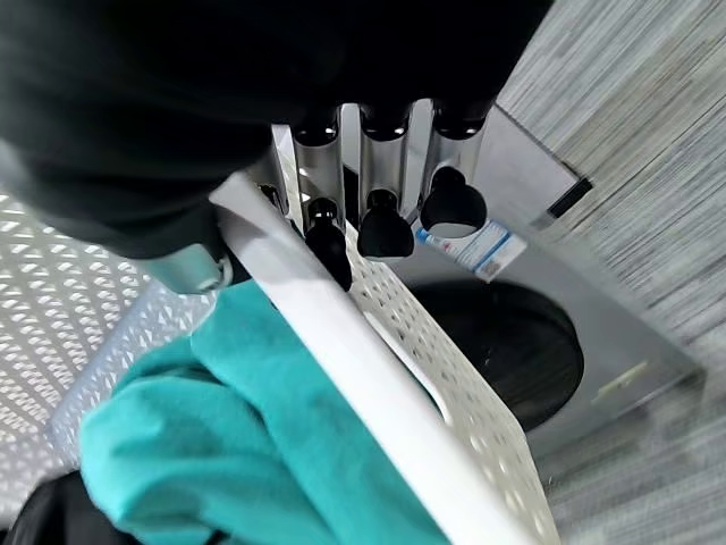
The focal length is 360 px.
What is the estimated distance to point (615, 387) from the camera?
55.1 cm

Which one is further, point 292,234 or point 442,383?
point 442,383

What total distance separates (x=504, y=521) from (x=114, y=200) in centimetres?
11.0

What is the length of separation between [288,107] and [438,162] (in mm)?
68

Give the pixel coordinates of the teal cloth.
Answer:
[226, 444]

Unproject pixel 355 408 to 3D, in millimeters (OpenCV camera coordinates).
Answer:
(2, 29, 87)

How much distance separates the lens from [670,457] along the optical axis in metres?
0.61

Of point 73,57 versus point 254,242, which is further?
point 254,242

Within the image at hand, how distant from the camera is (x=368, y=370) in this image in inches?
3.40

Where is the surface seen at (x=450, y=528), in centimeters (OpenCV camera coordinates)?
(2.5, 5.7, 8.5)

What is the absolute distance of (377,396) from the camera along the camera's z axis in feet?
0.28

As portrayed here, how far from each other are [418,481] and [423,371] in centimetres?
4.6

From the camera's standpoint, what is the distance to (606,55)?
54.5 cm

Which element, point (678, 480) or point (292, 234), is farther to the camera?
point (678, 480)

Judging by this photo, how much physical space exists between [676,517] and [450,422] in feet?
2.46

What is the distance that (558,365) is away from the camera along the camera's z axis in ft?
1.63

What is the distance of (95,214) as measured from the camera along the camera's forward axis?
0.06 meters

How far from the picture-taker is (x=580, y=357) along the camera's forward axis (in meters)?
0.49
